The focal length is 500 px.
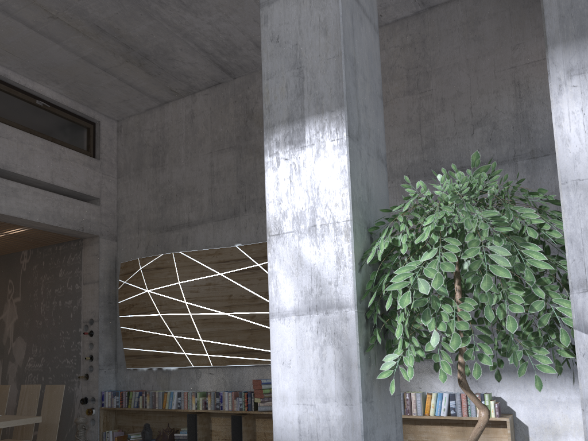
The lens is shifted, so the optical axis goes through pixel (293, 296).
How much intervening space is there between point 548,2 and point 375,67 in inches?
35.0

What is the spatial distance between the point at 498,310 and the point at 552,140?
385 cm

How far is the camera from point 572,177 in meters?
1.64

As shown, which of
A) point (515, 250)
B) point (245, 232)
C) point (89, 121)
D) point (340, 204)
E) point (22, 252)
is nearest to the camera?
point (515, 250)

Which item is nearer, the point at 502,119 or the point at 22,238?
the point at 502,119

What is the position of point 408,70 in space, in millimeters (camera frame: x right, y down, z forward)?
(1264, -2494, 5555)

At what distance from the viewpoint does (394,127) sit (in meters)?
5.58

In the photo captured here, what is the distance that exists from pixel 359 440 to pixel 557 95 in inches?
55.1

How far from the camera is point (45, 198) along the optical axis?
661 cm

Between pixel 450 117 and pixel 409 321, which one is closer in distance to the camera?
pixel 409 321

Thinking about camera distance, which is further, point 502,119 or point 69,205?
point 69,205

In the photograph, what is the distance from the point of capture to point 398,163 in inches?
217

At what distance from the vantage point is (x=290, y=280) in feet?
7.00

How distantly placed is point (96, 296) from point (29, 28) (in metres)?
3.40

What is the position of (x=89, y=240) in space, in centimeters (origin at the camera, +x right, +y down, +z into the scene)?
(-300, -82, 740)

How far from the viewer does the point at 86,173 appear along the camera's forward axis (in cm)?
722

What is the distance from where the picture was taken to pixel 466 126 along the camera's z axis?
5.20 m

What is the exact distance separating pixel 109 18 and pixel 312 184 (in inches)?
184

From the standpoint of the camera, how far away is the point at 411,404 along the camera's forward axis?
16.3ft

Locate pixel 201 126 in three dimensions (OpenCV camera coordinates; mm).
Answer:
(-1273, -2345, 6955)

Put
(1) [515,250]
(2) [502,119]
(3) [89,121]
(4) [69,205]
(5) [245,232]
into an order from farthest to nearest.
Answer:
(3) [89,121] → (4) [69,205] → (5) [245,232] → (2) [502,119] → (1) [515,250]

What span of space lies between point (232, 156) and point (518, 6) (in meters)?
3.62

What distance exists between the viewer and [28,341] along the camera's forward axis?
312 inches
